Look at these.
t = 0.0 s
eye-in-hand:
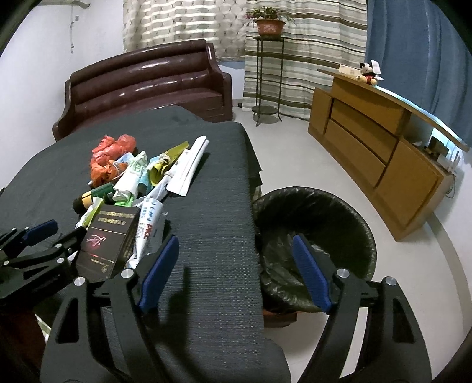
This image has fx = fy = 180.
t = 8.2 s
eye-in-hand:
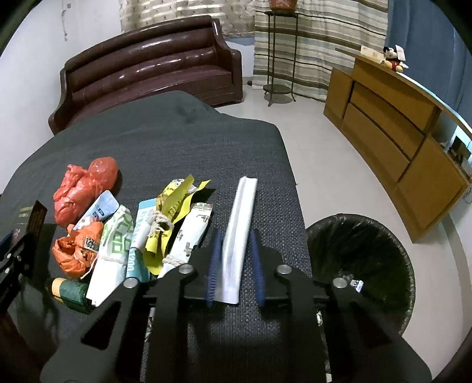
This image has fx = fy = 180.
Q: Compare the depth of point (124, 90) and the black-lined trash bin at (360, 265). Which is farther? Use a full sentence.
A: Ranking point (124, 90) and the black-lined trash bin at (360, 265) by depth, the farther comes out as point (124, 90).
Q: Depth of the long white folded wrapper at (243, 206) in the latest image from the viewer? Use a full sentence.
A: The camera is separated from the long white folded wrapper at (243, 206) in the latest image by 13 centimetres.
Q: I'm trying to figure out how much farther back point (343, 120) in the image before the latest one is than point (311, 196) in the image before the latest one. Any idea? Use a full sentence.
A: Subtracting the depth of point (311, 196) in the image before the latest one from that of point (343, 120) in the image before the latest one gives 73 centimetres.
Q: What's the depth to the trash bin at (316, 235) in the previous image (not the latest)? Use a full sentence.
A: The range from the camera to the trash bin at (316, 235) in the previous image (not the latest) is 35 centimetres.
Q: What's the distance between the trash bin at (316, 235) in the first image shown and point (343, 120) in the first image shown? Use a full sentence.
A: In the real scene, the trash bin at (316, 235) in the first image shown and point (343, 120) in the first image shown are separated by 109 centimetres, point to point.
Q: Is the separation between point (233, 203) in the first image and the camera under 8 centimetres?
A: No
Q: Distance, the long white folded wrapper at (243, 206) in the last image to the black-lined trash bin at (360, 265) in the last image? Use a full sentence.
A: The actual distance between the long white folded wrapper at (243, 206) in the last image and the black-lined trash bin at (360, 265) in the last image is close to 28 centimetres.
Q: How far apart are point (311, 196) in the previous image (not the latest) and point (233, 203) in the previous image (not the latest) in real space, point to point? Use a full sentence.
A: As the crow flies, point (311, 196) in the previous image (not the latest) to point (233, 203) in the previous image (not the latest) is 22 centimetres.
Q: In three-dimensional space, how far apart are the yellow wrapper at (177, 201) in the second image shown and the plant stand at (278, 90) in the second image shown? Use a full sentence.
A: The Euclidean distance from the yellow wrapper at (177, 201) in the second image shown to the plant stand at (278, 90) in the second image shown measures 171 centimetres.
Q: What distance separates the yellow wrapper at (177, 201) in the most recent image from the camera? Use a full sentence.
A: As far as I can tell, the yellow wrapper at (177, 201) in the most recent image is 13 centimetres from the camera.
